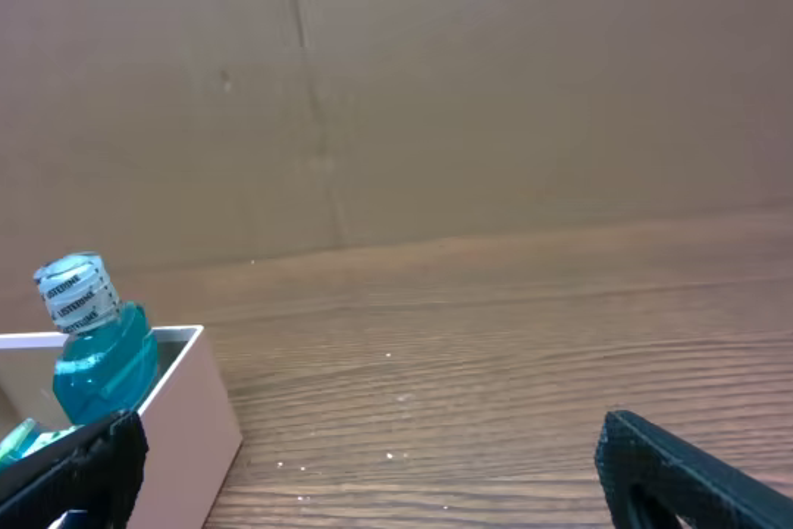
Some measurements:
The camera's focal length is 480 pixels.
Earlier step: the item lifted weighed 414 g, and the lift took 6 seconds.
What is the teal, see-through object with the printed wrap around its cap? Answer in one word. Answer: Bottle
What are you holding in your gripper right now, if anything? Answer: Your gripper is open and isn't holding anything.
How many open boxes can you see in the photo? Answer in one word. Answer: One
How big is the gap between the gripper tips and the blue bottle at 97,360? Answer: About 19.6cm straight-line.
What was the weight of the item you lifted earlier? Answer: It weighed 414 g
